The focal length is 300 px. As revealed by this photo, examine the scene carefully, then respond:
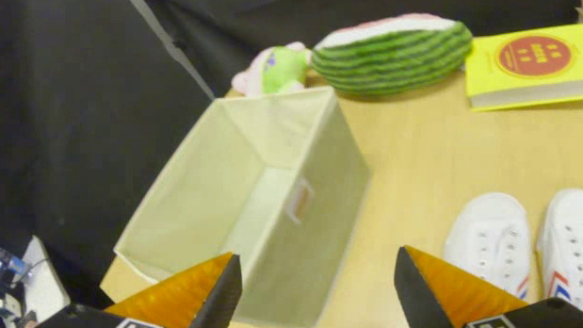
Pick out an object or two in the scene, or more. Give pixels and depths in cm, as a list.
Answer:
- wooden table (551, 159): 29.6 cm

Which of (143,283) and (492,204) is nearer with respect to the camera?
(492,204)

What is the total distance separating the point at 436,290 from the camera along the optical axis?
0.10 meters

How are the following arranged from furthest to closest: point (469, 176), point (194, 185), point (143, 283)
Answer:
point (143, 283) → point (194, 185) → point (469, 176)

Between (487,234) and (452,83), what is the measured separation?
0.36 meters

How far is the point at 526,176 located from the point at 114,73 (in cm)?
110.9

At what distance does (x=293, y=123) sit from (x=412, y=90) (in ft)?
0.90

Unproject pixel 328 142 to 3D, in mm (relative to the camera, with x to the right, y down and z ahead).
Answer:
(37, -24, 306)

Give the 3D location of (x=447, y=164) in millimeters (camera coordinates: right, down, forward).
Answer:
(216, 5, 383)

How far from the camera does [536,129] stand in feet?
1.11

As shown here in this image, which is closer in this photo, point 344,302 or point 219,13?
point 344,302

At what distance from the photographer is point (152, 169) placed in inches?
39.01

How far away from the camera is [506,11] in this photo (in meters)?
0.47

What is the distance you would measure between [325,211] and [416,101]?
32.0 centimetres

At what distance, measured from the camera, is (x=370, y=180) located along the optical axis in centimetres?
42.6

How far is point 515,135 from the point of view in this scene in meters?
0.35

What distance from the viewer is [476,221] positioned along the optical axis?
10.36 inches

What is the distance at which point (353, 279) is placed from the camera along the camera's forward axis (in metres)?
0.34
